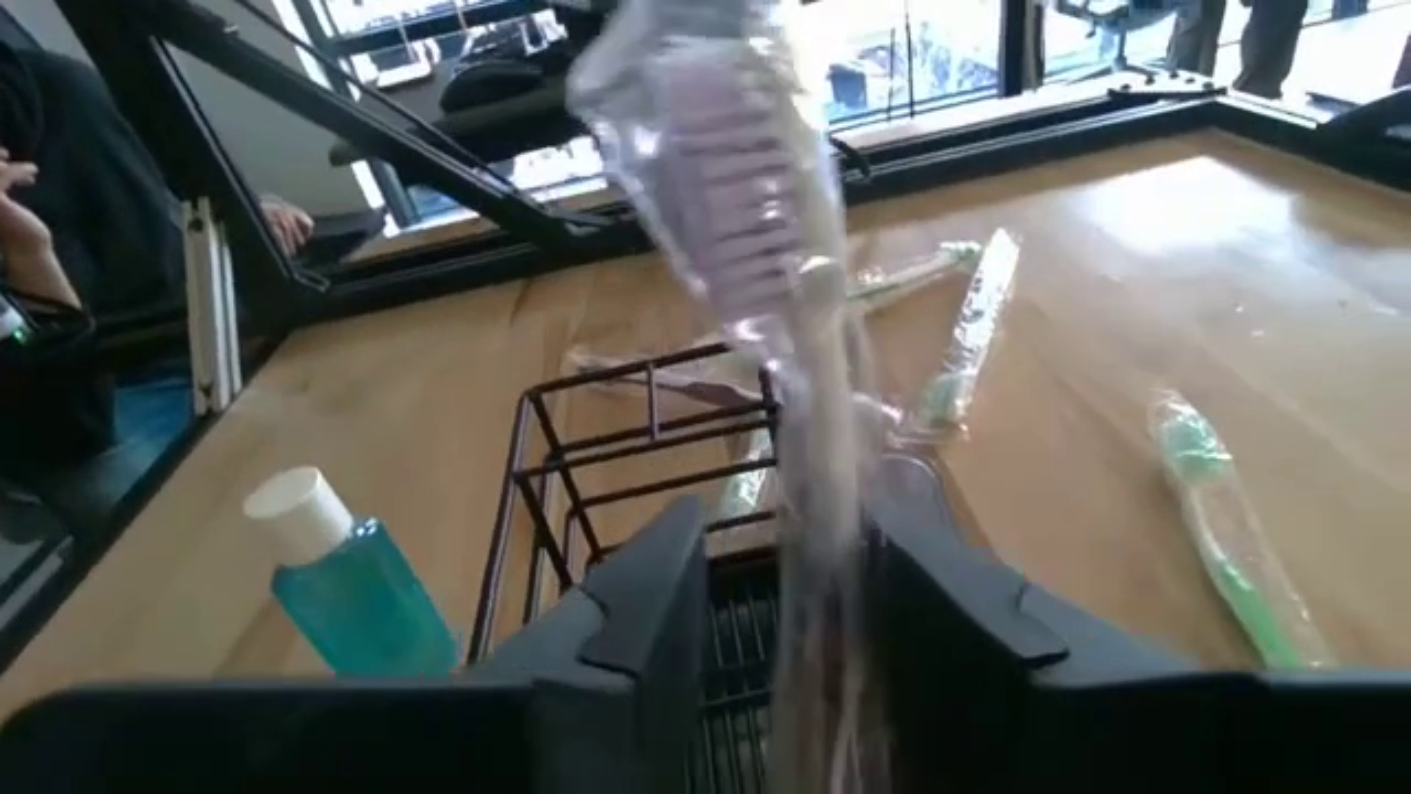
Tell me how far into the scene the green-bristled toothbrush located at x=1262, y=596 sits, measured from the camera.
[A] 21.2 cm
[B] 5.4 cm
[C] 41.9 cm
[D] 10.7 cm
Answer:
[A] 21.2 cm
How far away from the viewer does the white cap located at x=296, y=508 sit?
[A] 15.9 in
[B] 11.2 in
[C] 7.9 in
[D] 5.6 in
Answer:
[C] 7.9 in
